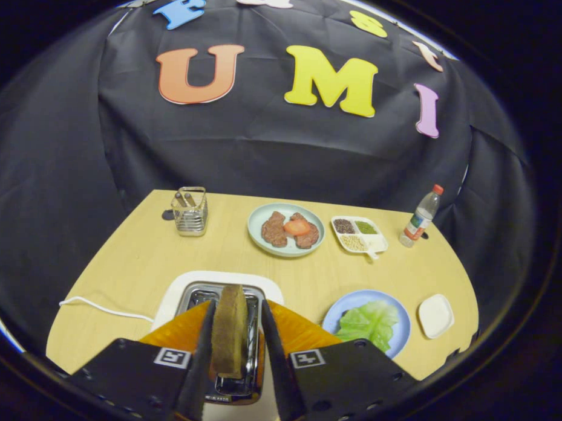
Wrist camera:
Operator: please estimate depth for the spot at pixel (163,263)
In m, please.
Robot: 0.339 meters
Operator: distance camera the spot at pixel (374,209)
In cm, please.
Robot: 68.3 centimeters
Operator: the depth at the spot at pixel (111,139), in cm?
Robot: 48.8 centimeters
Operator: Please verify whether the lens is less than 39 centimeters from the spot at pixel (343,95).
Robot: no
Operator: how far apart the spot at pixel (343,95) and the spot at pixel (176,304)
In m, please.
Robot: 0.797 meters
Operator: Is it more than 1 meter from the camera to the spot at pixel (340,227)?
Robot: no
